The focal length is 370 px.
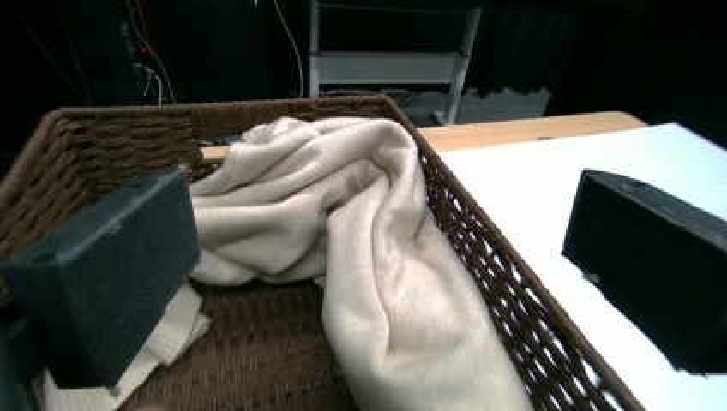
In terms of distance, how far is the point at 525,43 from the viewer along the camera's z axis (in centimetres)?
233.2

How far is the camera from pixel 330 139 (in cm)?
26.2

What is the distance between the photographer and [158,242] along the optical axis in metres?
0.071

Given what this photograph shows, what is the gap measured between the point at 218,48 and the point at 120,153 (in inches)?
57.87

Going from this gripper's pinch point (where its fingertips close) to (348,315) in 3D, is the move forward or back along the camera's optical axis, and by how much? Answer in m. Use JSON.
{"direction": "forward", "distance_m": 0.094}

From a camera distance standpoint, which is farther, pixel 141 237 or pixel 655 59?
pixel 655 59

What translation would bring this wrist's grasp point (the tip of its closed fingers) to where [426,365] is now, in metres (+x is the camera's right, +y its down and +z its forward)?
(0.025, 0.081, 0.071)

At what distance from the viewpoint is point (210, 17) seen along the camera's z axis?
149.1 centimetres

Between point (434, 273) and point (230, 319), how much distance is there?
0.496 ft

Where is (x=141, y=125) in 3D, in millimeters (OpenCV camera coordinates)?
(-176, -64, 293)

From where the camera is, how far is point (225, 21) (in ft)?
4.852

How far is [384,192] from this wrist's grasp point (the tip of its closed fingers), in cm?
15.7

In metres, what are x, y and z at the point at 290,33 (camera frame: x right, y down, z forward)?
(-0.304, -0.716, 1.536)

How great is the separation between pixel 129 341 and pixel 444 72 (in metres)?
2.015

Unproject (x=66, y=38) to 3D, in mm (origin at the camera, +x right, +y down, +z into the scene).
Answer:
(-825, -464, 1023)

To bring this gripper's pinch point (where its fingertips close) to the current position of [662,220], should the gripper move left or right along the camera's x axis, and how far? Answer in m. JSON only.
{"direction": "right", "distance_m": 0.047}

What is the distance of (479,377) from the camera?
0.173 meters

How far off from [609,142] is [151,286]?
2.208ft

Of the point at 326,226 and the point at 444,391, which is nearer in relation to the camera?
the point at 444,391

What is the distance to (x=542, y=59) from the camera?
2448 millimetres

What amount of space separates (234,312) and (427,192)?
0.557 feet

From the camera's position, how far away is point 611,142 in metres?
0.579

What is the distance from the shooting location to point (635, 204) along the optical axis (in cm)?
6.9

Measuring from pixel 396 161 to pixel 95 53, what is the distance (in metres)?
1.377

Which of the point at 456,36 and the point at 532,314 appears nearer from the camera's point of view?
the point at 532,314

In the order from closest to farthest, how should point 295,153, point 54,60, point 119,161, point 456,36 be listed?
point 295,153
point 119,161
point 54,60
point 456,36

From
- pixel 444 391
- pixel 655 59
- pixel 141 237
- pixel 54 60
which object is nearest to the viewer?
pixel 141 237
